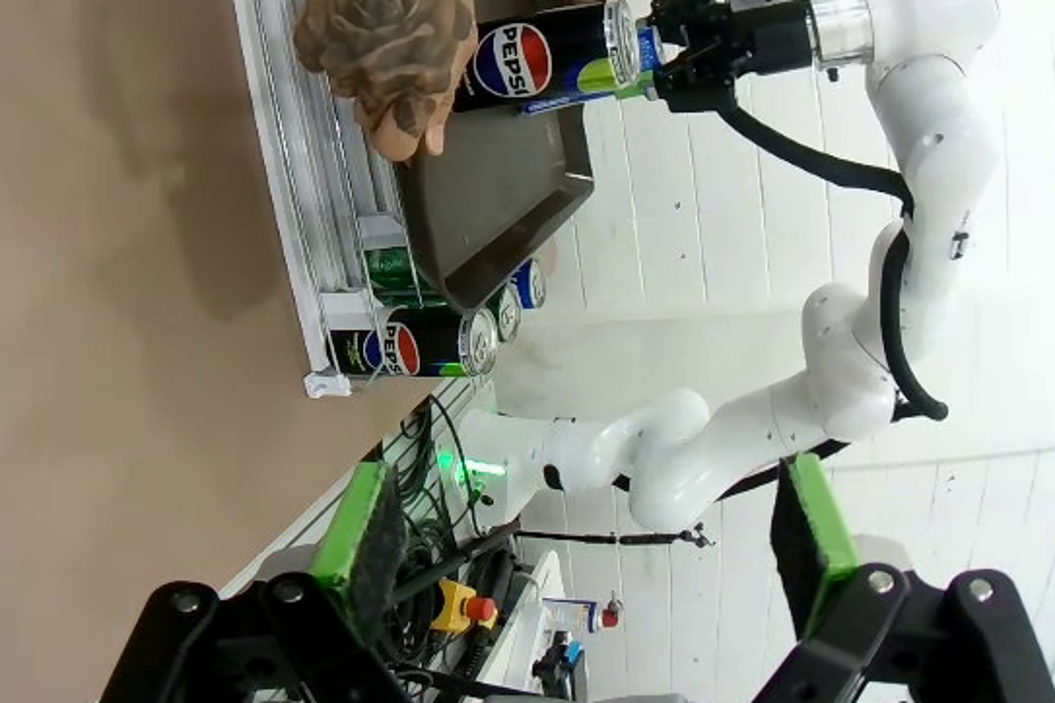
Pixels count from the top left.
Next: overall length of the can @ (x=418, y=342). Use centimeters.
13.6 centimeters

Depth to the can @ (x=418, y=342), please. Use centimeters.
53.3 centimeters

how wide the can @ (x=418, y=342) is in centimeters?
5.2 centimeters

